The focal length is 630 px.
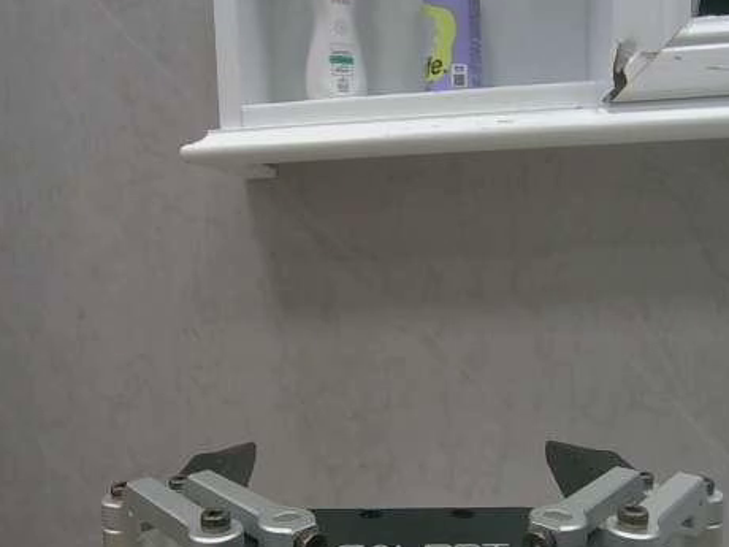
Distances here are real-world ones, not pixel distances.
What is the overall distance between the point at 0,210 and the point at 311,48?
34.4cm

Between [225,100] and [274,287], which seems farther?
[274,287]

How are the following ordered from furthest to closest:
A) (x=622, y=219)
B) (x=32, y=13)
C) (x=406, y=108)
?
(x=32, y=13) > (x=622, y=219) > (x=406, y=108)

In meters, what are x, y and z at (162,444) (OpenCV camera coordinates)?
(-0.195, 0.165, 0.591)

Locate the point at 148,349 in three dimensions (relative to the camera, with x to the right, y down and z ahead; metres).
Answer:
(-0.205, 0.072, 0.587)

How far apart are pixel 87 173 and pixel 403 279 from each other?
12.29 inches

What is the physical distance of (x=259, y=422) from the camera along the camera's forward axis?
0.57 meters

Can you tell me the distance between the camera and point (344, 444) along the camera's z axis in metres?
0.56

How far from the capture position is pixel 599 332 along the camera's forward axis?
1.718 feet

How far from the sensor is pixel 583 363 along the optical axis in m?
0.53

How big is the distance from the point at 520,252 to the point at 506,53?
0.17 m

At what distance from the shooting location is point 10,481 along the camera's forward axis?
62.3 centimetres

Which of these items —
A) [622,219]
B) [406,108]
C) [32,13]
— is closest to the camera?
[406,108]

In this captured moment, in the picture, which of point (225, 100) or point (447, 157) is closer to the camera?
point (225, 100)

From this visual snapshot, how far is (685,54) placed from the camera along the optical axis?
1.328ft

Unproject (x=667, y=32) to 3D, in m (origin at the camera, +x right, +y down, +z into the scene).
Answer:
(0.196, -0.155, 0.406)

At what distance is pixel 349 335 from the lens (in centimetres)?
55.5

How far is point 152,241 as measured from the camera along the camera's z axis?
1.905 feet

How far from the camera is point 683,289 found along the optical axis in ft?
1.68

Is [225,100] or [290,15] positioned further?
[290,15]

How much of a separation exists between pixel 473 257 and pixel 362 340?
0.398 ft

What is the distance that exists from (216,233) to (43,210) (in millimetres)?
175

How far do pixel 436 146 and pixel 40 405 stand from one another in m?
0.47
